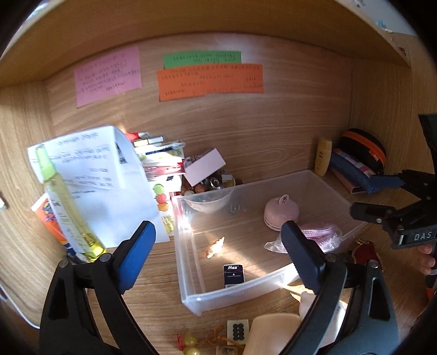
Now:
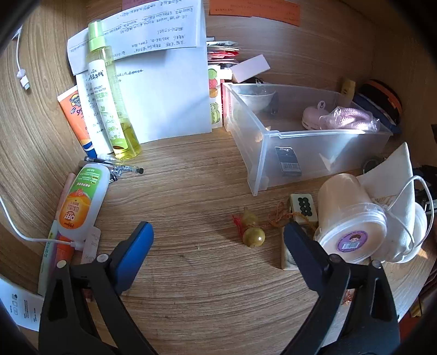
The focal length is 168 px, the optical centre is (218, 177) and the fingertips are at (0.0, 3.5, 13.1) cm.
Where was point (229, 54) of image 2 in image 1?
[174, 166]
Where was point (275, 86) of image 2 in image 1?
[229, 188]
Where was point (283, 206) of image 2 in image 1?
[221, 327]
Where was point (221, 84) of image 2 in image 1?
[170, 197]
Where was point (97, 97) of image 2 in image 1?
[62, 221]
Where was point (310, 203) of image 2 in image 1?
[245, 329]
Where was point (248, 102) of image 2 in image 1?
[202, 208]
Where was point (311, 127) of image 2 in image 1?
[272, 226]
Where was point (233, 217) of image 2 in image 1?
[178, 336]
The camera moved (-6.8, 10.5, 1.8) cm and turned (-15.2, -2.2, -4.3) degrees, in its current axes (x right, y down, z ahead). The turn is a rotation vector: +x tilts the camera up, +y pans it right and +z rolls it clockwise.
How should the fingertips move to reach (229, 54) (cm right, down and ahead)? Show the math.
Match in image 1: (174, 166)
Lens distortion: too large to triangulate
Estimated depth: about 20.3 cm
Right of the camera: about 1.6 cm
Down from the camera: about -18.4 cm
Offset = (right, down, depth) - fingertips = (1.6, -18.4, 20.3) - (0.0, 3.5, 13.1) = (1.6, -21.9, 7.2) cm
Between the fingers? no
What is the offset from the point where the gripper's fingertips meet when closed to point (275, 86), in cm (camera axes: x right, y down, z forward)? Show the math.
Match in image 1: (229, 188)
Lens distortion: too large to triangulate
Estimated depth: about 24.5 cm
Right of the camera: about 9.8 cm
Down from the camera: about -15.5 cm
Offset = (right, down, depth) - fingertips = (9.8, -15.5, 24.5) - (0.0, 3.5, 13.1) = (9.8, -19.0, 11.4) cm
Between the fingers? no
